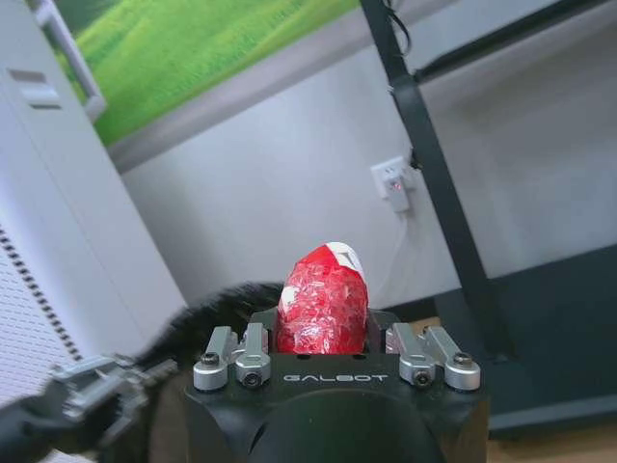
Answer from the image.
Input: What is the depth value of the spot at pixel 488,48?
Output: ~547 mm.
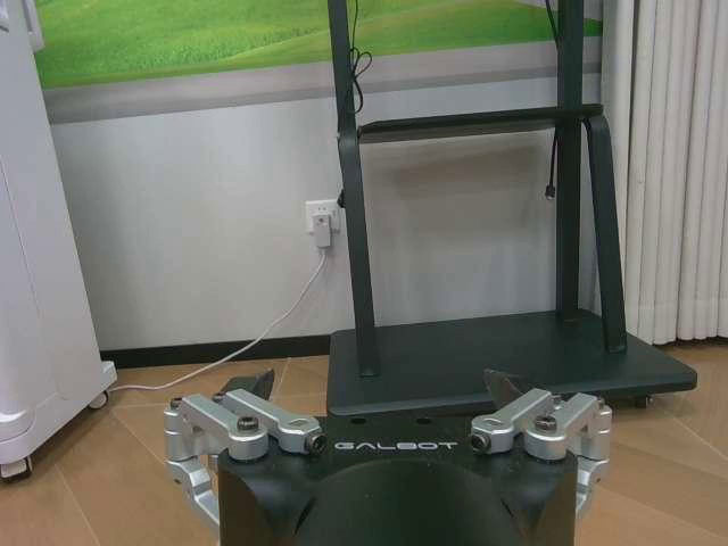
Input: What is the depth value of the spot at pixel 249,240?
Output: ~1217 mm.
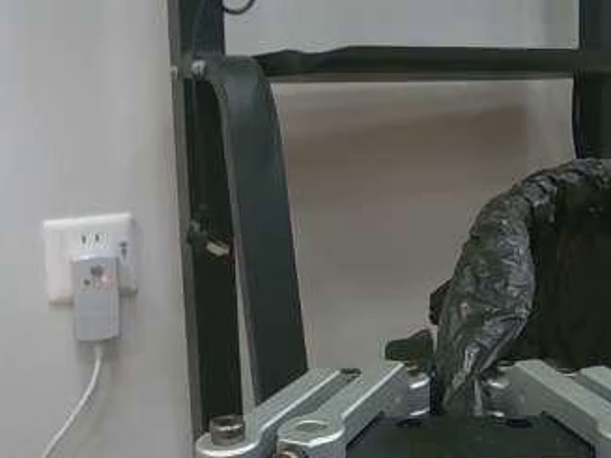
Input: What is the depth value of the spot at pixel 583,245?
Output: ~264 mm.
